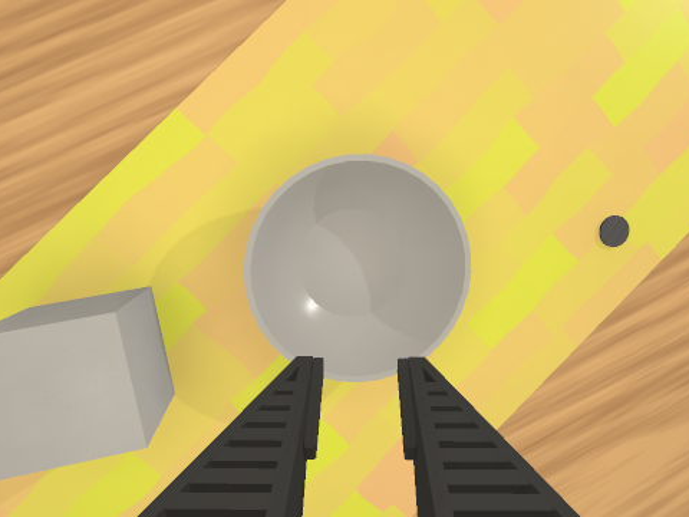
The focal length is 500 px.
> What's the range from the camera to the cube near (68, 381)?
roughly 20.0 cm
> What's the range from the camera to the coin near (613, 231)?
roughly 28.3 cm
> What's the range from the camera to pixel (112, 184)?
roughly 24.7 cm
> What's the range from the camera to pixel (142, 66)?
roughly 24.4 cm
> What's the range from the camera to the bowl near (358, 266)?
roughly 26.4 cm
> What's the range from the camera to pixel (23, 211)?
roughly 24.5 cm
